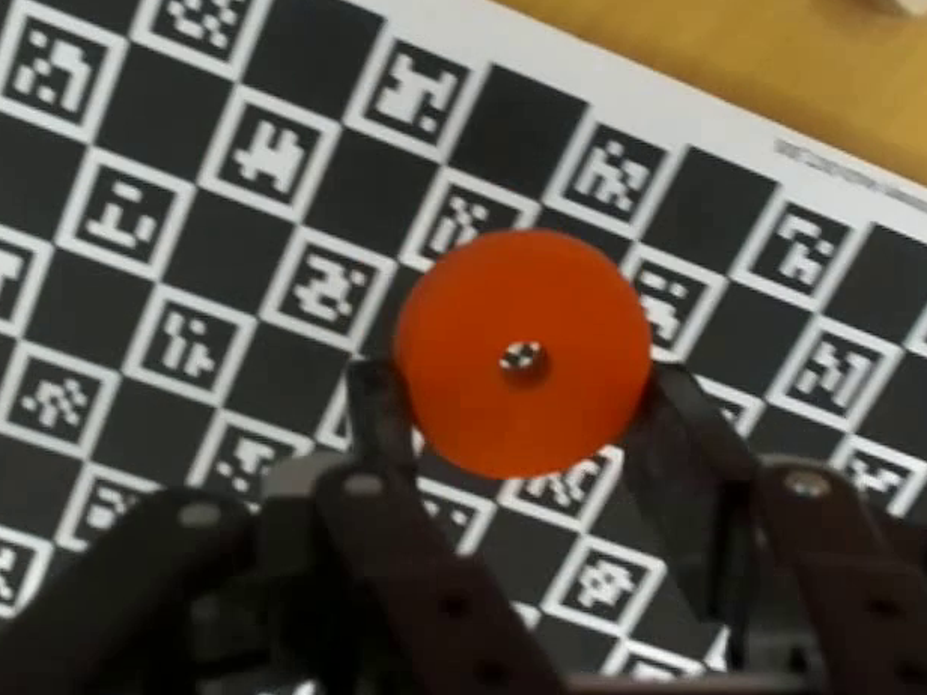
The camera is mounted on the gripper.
Input: Does the orange disc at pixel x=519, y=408 have a width below 0.6 inches?
Options: No | Yes
Output: No
Input: Taking the checkered board at pixel x=158, y=127 as the fixed target, in which direction, right or left, must the orange disc travel within the frame?
Options: left | right
Output: left
Input: In this photo, which way must the checkered board at pixel x=158, y=127 travel vertically to reach the orange disc: up or down?
Options: down | up
Output: down
